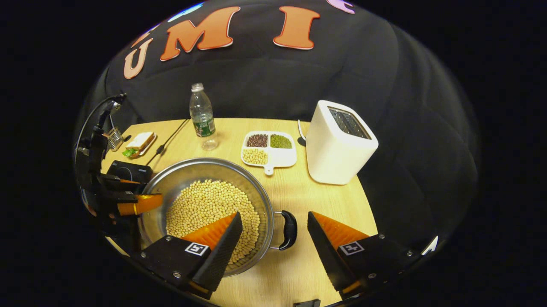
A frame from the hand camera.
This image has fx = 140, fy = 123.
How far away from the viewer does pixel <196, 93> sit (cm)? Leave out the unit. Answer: 23.9
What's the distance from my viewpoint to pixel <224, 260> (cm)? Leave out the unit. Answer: 8.2
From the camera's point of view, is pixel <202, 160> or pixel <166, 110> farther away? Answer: pixel <166, 110>
